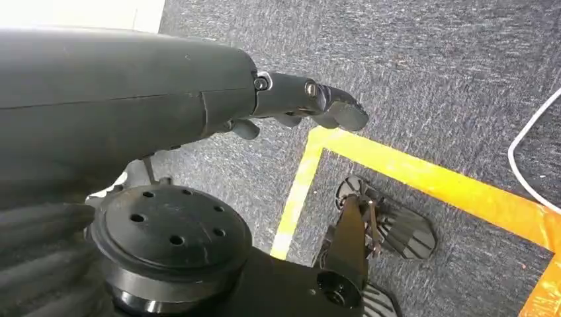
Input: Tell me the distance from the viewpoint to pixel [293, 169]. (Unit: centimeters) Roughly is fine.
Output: 94 centimeters.
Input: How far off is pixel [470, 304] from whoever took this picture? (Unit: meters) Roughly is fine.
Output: 0.57 meters.
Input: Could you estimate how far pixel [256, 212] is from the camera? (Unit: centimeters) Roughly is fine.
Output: 104 centimeters.
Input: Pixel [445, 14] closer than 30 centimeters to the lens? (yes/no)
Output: No.
